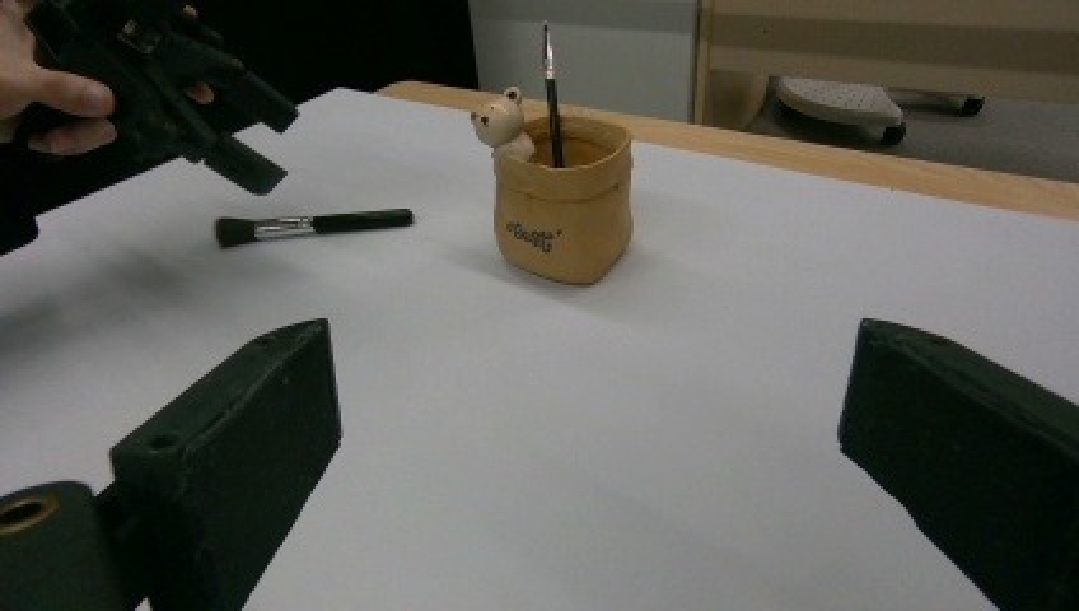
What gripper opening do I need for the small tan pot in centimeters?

7.5 centimeters

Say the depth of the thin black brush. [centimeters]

33.0 centimeters

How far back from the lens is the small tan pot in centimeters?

29.1 centimeters

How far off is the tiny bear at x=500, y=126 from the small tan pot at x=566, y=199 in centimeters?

5.2 centimeters

